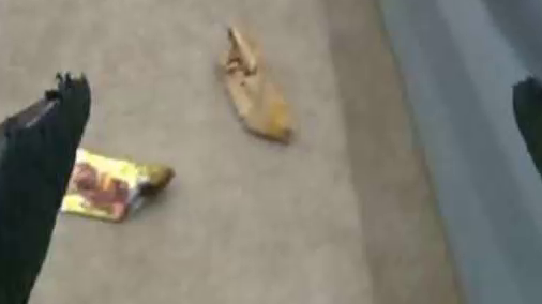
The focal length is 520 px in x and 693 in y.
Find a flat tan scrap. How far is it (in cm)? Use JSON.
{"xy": [253, 92], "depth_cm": 80.4}
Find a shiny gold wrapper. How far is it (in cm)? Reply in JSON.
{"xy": [113, 187], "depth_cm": 68.5}
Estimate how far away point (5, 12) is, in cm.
95.0
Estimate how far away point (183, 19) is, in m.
1.003
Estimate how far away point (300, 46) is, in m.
0.988
